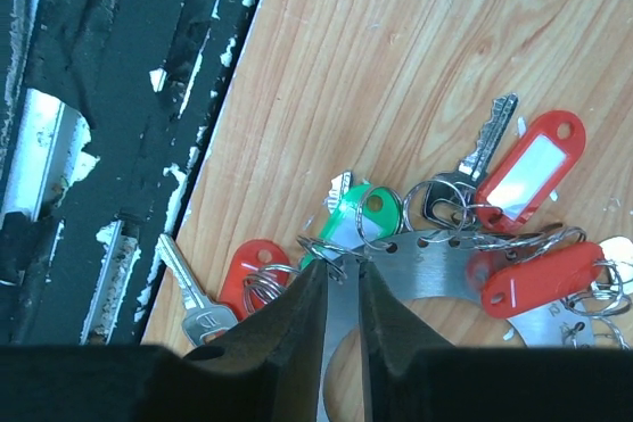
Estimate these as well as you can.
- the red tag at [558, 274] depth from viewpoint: 158mm
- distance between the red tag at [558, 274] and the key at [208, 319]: 134mm
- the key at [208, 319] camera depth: 175mm
